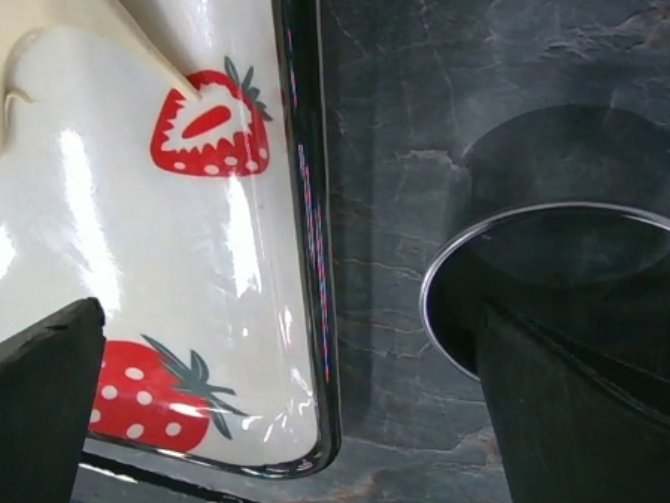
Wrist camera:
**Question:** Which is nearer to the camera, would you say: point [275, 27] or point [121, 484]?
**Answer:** Point [275, 27]

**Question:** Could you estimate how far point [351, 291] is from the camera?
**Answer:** Around 194 mm

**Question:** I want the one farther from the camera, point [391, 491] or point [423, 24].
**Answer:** Point [391, 491]

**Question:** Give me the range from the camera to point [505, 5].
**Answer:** Around 126 mm

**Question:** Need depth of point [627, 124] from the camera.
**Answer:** Around 136 mm

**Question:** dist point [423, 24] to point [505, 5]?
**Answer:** Around 16 mm

